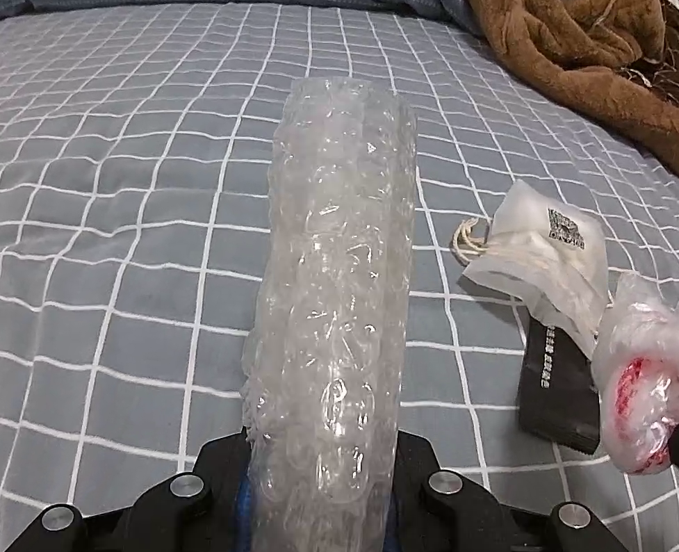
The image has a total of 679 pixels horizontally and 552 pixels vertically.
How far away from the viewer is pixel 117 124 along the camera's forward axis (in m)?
0.329

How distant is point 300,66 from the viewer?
0.463m

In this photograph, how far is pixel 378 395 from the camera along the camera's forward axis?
3.36 inches

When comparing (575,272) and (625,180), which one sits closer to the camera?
(575,272)

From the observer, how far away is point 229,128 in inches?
13.52

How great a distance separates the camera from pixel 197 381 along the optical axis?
19.9cm

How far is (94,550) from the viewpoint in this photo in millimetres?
58

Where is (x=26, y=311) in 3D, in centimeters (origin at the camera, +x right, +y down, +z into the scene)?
(-18.1, 1.7, 20.0)

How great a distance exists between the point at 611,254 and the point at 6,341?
1.484 feet

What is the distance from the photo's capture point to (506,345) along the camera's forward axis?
24.5cm

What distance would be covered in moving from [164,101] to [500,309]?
347mm

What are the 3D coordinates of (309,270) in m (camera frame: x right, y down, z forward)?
(-0.007, -0.001, 0.093)

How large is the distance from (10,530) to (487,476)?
23.5 centimetres

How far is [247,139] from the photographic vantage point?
336 millimetres

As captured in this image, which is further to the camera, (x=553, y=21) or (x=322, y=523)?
(x=553, y=21)

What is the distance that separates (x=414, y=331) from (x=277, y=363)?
0.548 feet

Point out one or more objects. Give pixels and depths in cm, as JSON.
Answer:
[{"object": "pouch", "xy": [540, 245], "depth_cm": 25.4}, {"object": "bed", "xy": [38, 238], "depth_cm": 23.8}, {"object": "flat packet", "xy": [561, 391], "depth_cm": 22.5}]

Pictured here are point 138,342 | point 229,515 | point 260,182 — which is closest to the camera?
point 229,515
